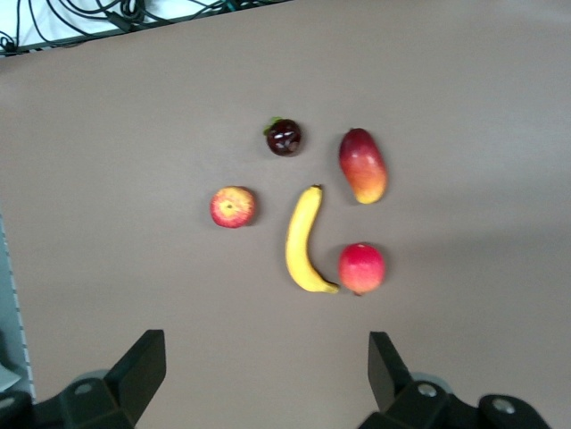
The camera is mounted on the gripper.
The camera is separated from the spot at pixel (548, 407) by 59.6 centimetres.
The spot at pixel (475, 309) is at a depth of 59.5 centimetres.
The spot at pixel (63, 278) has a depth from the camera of 69.5 centimetres.
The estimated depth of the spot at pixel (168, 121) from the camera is 63.4 centimetres.
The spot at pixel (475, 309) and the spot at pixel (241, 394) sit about 46.0 centimetres from each other.
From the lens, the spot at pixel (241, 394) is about 67.0 centimetres away.
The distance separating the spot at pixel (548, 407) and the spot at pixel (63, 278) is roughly 93.4 centimetres.
